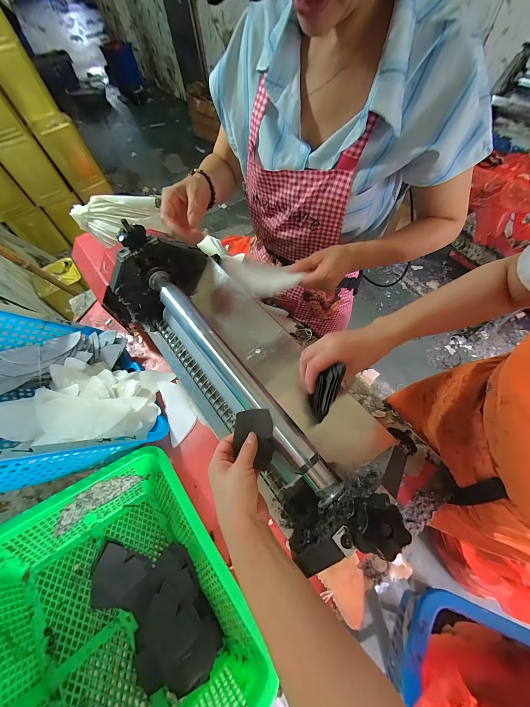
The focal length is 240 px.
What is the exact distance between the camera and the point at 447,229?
0.42 metres

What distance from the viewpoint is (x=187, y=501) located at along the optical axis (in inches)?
16.89

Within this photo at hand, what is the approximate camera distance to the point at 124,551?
1.449 feet

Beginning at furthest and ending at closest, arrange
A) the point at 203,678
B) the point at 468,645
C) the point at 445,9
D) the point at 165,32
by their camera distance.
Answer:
the point at 165,32, the point at 468,645, the point at 203,678, the point at 445,9

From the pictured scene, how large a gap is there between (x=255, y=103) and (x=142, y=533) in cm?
78.3

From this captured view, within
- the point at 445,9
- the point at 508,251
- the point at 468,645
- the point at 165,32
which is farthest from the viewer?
the point at 165,32

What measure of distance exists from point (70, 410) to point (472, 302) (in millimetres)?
679

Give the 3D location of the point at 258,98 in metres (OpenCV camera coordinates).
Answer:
(-0.010, -0.397, 0.379)

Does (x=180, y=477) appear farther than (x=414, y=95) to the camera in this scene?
Yes

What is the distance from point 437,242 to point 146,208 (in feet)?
1.85

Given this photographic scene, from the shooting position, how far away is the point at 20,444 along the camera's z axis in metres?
0.42

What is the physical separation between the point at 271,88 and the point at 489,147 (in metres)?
0.31

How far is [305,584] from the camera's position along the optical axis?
0.738 ft

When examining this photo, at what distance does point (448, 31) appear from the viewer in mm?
265

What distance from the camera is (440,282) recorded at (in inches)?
59.89

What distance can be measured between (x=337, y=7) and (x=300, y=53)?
0.295 ft

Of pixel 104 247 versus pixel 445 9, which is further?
pixel 104 247

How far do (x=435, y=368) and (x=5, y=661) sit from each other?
63.35 inches

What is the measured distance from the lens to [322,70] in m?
0.31

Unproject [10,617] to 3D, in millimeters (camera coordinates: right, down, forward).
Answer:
(-357, 370, 342)

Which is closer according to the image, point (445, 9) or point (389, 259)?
point (445, 9)

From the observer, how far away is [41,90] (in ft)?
3.55

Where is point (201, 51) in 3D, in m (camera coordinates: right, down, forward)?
(-0.429, -2.024, 1.637)
